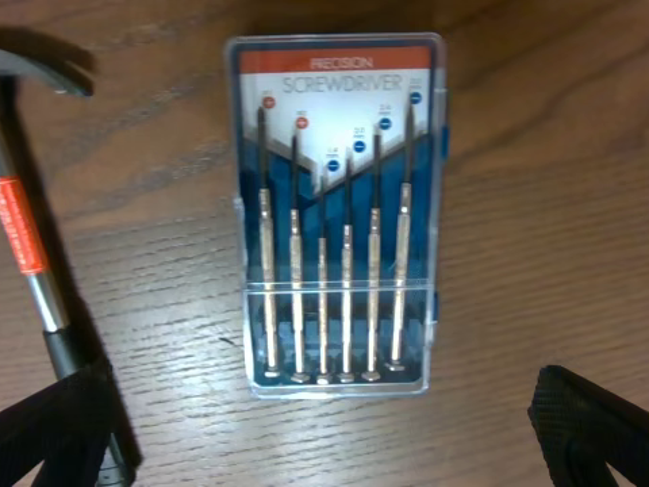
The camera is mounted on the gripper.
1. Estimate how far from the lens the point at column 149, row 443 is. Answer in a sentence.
From where the picture was taken, the point at column 149, row 443 is about 7.6 in away.
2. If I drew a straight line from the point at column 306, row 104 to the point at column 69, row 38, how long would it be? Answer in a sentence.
Between the point at column 306, row 104 and the point at column 69, row 38, the distance is 3.3 in.
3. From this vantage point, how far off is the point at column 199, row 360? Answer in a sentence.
The distance from the camera to the point at column 199, row 360 comes out to 7.2 in.
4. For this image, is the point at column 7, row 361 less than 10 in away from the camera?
yes
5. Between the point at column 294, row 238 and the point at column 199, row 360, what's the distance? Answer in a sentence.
The real-world distance between the point at column 294, row 238 and the point at column 199, row 360 is approximately 2.7 in.
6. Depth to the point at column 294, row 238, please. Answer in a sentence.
In camera coordinates, the point at column 294, row 238 has a depth of 6.3 in.
